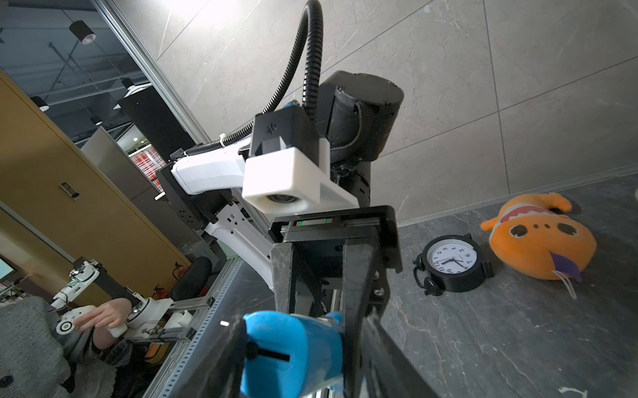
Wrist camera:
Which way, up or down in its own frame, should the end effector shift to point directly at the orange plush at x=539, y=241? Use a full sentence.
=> For pointing at the orange plush at x=539, y=241, the required vertical shift in the gripper's frame is down.
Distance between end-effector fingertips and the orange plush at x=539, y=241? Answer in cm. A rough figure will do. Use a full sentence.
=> The Euclidean distance from the gripper fingertips to the orange plush at x=539, y=241 is 42 cm.
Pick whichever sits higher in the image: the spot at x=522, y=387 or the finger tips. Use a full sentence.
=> In the image, the finger tips appear higher than the spot at x=522, y=387.
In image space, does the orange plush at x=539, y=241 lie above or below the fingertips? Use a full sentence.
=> The orange plush at x=539, y=241 appears above the fingertips in the picture.
